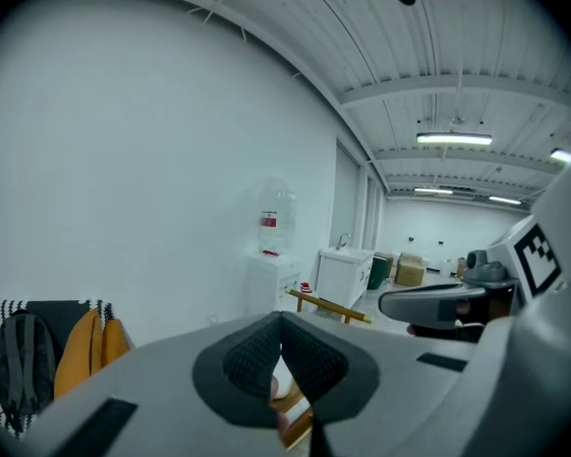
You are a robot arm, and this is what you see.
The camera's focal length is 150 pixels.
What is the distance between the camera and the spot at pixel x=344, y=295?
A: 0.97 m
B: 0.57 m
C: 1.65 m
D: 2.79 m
C
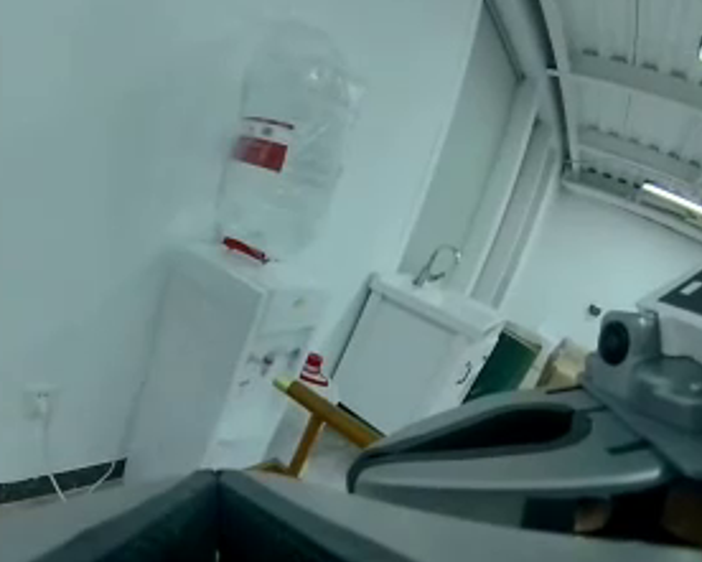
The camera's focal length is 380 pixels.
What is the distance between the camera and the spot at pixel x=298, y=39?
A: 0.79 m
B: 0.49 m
A
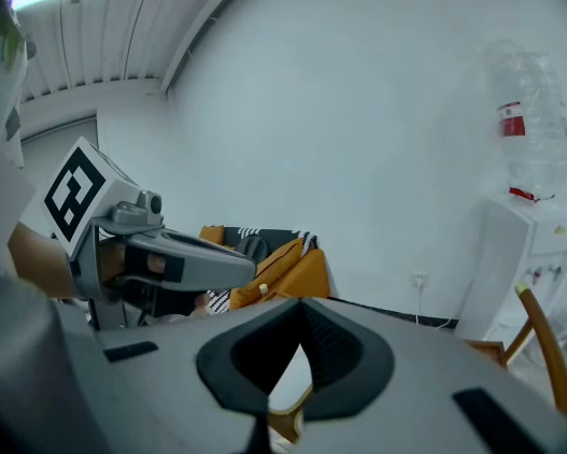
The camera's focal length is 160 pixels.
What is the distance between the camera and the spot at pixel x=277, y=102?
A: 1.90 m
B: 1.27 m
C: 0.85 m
C
